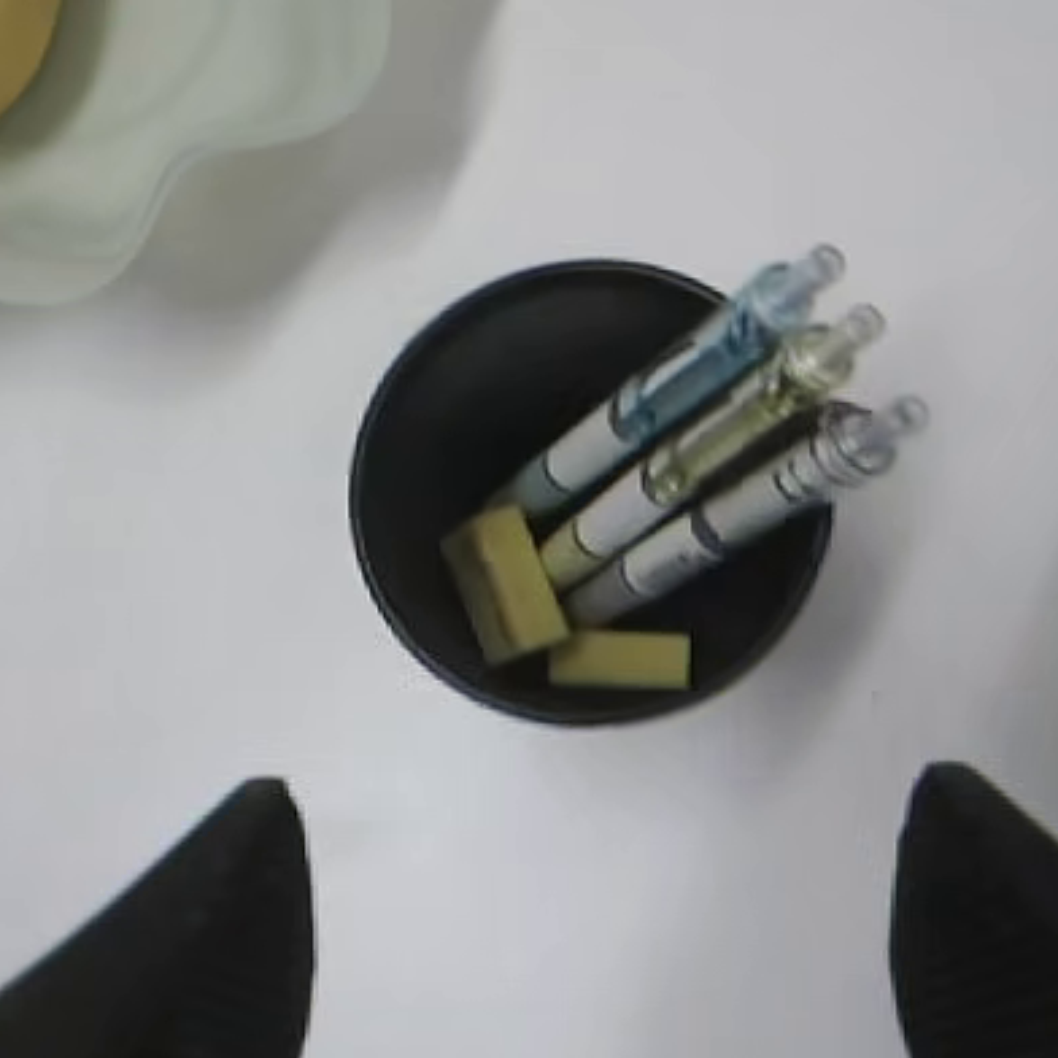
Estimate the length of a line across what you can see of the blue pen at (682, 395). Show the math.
True size ≈ 1.2 cm
Opposite edges: (655, 362), (698, 414)
Size in the image = sqrt((698 - 655)^2 + (414 - 362)^2) = 67 px
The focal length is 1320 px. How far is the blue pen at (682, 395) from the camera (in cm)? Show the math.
Depth = focal length * true size / size in the image = 1320 * 1.2 / 67 = 23.6 cm
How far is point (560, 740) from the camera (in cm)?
31.5
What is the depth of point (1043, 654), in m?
0.311
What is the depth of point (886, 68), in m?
0.336
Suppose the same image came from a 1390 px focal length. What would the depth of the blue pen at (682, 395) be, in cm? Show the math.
Depth = focal length * true size / size in the image = 1390 * 1.2 / 67 = 24.9 cm
